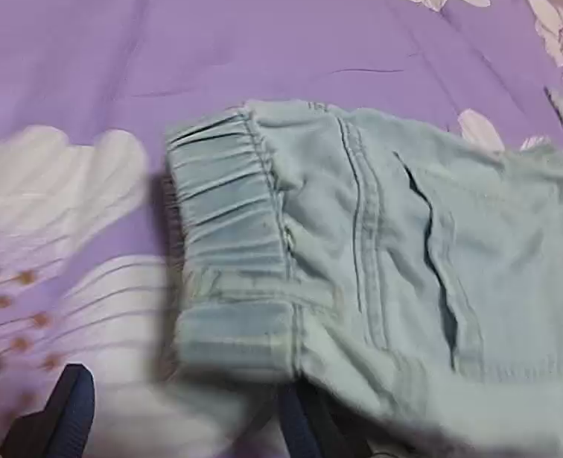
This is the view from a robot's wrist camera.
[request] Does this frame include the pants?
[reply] yes
